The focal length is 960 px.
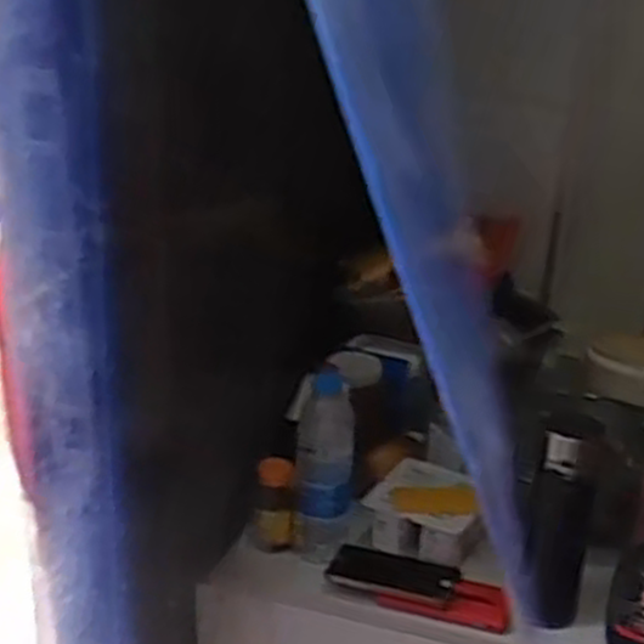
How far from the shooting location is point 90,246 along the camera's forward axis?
76.5 cm

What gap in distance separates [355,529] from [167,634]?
243 mm

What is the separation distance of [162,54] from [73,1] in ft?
0.862

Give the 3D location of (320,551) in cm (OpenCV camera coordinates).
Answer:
(-0.2, 26.5, 109.2)

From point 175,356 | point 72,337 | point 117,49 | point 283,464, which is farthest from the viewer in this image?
point 175,356

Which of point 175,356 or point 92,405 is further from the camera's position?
point 175,356

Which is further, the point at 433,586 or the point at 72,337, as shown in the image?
the point at 433,586

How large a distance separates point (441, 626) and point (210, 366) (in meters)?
0.492

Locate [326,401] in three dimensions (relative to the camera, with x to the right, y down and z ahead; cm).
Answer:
(0.5, 8.8, 104.2)

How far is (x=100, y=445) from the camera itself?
82.7 centimetres

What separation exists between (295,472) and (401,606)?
7.51 inches

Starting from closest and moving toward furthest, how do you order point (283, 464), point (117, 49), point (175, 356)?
point (117, 49)
point (283, 464)
point (175, 356)

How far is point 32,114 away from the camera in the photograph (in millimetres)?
790

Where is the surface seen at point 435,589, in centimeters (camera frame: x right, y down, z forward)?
(12.0, 28.4, 99.4)

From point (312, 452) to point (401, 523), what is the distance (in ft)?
0.427

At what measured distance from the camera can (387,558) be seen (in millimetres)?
1052

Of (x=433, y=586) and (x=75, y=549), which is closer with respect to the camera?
(x=75, y=549)

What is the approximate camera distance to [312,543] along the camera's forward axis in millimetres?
1096

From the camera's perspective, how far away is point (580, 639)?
95.1cm

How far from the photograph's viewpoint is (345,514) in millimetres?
1089

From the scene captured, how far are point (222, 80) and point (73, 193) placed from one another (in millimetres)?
310

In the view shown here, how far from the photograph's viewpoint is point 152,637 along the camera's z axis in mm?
960

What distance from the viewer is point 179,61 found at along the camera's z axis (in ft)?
3.216
